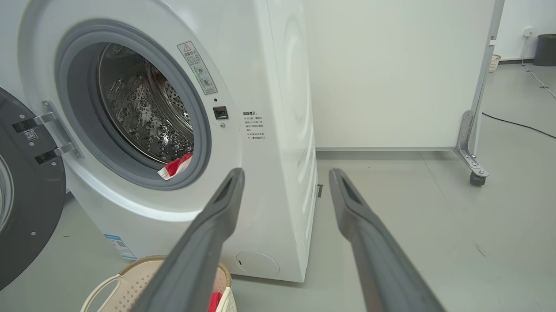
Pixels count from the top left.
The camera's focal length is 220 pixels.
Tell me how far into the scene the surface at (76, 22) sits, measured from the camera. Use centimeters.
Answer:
30.5 centimeters or so.
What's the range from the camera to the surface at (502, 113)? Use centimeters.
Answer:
I'd estimate 119.3 centimeters.
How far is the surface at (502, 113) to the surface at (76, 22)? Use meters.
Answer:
Around 1.826 meters.
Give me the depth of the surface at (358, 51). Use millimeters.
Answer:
730 millimeters.
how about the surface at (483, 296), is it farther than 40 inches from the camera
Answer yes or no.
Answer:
No
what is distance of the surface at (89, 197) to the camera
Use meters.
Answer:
Roughly 0.499 meters from the viewpoint.
